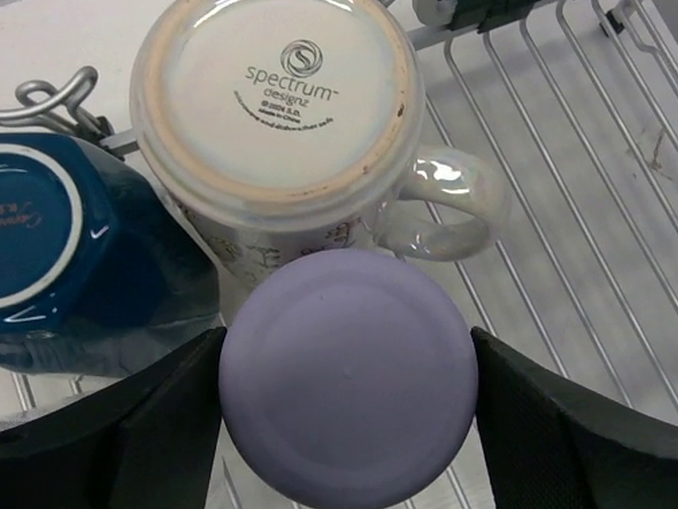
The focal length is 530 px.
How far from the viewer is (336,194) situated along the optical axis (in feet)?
0.47

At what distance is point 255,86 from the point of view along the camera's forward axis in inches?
5.95

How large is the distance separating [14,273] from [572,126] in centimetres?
31.3

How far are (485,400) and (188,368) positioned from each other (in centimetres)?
7.4

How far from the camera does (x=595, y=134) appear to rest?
1.083 feet

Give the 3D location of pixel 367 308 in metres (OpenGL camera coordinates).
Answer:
(0.007, -0.013, -0.123)

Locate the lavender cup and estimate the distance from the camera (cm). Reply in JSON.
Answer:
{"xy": [347, 369], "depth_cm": 11.9}

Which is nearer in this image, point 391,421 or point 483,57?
point 391,421

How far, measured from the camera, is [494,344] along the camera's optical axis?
130mm

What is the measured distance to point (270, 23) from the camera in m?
0.16

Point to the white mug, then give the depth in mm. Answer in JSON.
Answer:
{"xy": [274, 81], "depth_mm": 152}

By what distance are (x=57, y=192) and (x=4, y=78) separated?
238 millimetres

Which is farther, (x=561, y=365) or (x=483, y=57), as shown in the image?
(x=483, y=57)

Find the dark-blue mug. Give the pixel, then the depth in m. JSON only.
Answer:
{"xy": [11, 249], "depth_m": 0.141}

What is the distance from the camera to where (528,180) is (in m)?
0.32

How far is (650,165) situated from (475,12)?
158 millimetres

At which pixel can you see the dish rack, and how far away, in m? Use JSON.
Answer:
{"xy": [608, 208], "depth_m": 0.318}

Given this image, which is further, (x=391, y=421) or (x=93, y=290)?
(x=93, y=290)

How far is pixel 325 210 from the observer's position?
5.68 inches

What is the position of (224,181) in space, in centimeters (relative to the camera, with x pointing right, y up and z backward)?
(-3.0, 1.9, -14.2)

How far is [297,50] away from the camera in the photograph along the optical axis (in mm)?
154
